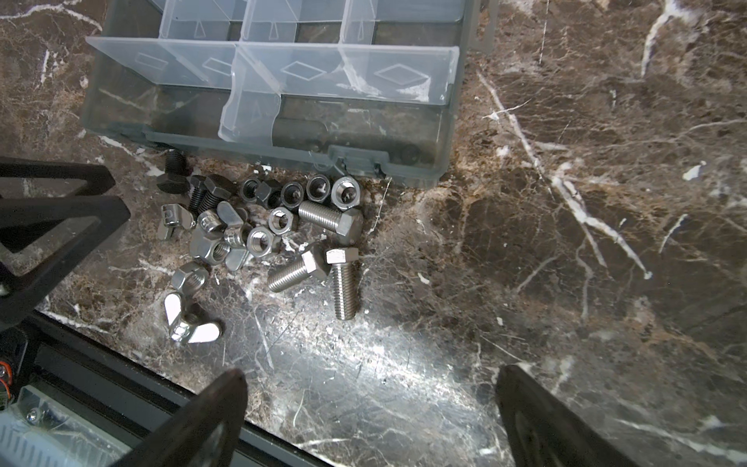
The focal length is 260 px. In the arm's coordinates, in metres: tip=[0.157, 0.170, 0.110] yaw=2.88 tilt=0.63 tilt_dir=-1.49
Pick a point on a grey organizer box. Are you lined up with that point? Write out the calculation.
Grey organizer box: at (283, 133)
Where the gripper would land if lowered straight down: (403, 321)
Gap right in the picture ≈ -0.101 m
Gap up in the picture ≈ 0.146 m
Picture right, in the arm's axes = (cos(yaw), sin(yaw)) = (cos(2.88), sin(2.88)) = (-0.966, 0.259)
Picture up, in the arm's axes = (-sin(yaw), cos(yaw)) = (-0.259, -0.966)
Move = gap right × picture right + gap up × picture up = -0.101 × (-0.966, 0.259) + 0.146 × (-0.259, -0.966) = (0.060, -0.167) m
Target = tip + move = (0.157, 0.170) + (0.060, -0.167) = (0.217, 0.003) m
Distance to move = √(0.060² + (-0.167)²) = 0.177 m
Lined up (within 0.02 m)? 0.177 ≥ 0.02, so no
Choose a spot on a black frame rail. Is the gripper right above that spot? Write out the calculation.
Black frame rail: at (121, 384)
Where the gripper would land if lowered straight down: (403, 321)
Gap right in the picture ≈ -0.261 m
Gap up in the picture ≈ -0.063 m
Picture right, in the arm's axes = (cos(yaw), sin(yaw)) = (cos(2.88), sin(2.88)) = (-0.966, 0.259)
Picture up, in the arm's axes = (-sin(yaw), cos(yaw)) = (-0.259, -0.966)
Move = gap right × picture right + gap up × picture up = -0.261 × (-0.966, 0.259) + (-0.063) × (-0.259, -0.966) = (0.268, -0.007) m
Target = tip + move = (0.157, 0.170) + (0.268, -0.007) = (0.425, 0.163) m
Distance to move = √(0.268² + (-0.007)²) = 0.268 m
Lined up (within 0.02 m)? 0.268 ≥ 0.02, so no
